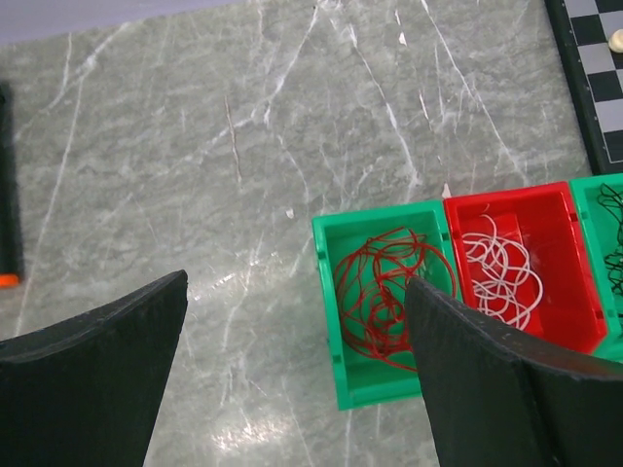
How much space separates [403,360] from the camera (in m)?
0.394

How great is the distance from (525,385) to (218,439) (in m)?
0.388

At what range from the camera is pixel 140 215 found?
1.362ft

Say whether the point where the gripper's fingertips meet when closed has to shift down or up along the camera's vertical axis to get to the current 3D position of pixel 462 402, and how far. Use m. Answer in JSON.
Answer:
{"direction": "down", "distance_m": 0.022}

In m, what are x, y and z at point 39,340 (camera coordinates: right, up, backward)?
(-0.058, -0.022, -0.081)

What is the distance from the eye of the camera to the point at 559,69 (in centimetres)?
45.4

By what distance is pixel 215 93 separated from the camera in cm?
43.9

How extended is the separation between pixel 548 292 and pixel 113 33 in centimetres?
57.0

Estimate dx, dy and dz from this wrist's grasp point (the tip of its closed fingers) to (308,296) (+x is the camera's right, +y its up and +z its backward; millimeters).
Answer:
(4, -46, -257)

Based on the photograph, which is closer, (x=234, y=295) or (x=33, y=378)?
(x=33, y=378)

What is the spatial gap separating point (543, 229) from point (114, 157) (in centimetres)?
46.5

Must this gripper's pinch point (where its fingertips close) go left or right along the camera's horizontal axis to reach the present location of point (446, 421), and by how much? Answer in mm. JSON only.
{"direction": "right", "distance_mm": 43}

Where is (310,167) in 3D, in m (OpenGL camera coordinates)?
(0.000, 0.076, -0.428)

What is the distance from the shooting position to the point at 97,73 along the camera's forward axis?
439mm

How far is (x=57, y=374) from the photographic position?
0.073m

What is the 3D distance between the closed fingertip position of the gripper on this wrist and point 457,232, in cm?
23.6

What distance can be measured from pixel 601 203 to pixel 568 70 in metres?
0.160

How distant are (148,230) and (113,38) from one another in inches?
9.33

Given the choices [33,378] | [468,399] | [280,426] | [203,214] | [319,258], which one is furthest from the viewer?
[203,214]

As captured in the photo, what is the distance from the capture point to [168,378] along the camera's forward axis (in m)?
0.390

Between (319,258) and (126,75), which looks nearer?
(319,258)

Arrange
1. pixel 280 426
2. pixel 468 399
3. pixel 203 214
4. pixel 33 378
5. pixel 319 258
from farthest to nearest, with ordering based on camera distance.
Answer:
pixel 203 214 > pixel 280 426 > pixel 319 258 > pixel 468 399 > pixel 33 378

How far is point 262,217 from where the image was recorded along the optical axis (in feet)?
1.372

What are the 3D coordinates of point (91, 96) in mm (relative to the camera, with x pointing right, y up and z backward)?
(-252, 160, -434)

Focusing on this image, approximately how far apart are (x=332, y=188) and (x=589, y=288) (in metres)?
0.262

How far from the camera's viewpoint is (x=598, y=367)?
6.4 centimetres

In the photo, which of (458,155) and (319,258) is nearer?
(319,258)
